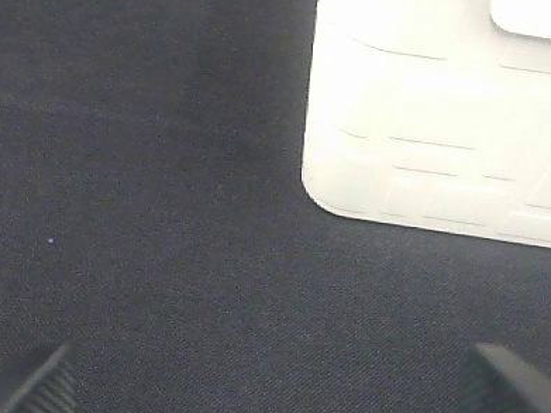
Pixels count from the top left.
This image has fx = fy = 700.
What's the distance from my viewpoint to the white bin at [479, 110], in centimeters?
Somewhere near 35.0cm.
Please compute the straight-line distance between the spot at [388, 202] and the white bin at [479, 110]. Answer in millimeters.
93mm
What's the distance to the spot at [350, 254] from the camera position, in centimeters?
Estimated at 43.6cm.
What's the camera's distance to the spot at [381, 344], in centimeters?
I'd say 39.8cm.
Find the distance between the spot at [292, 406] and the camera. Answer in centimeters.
Roughly 36.9cm from the viewpoint.
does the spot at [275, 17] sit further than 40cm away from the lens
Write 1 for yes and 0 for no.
1
